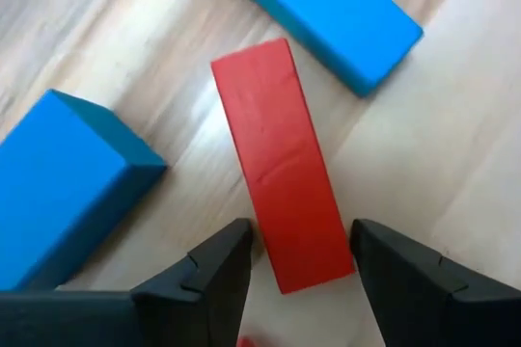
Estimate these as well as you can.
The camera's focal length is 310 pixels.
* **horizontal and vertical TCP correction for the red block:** left: 0.007 m, up: 0.029 m
